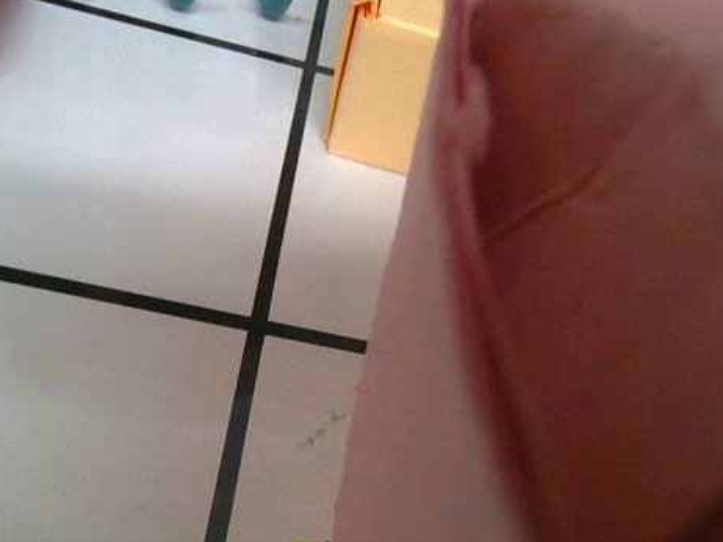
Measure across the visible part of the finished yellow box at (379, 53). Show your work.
True span ≈ 2.3 cm
Opposite edges: (342, 41), (430, 71)
Span in the image = √((430 - 342)² + (71 - 41)²) = 93 px
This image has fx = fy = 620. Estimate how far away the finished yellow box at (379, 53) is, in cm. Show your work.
Depth = focal length × true span / span in the image = 620 × 2.3 / 93 = 15.3 cm
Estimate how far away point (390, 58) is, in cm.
15.0
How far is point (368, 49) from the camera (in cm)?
14.9
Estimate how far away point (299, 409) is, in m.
0.131
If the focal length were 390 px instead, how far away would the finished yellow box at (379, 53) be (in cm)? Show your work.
Depth = focal length × true span / span in the image = 390 × 2.3 / 93 = 9.6 cm
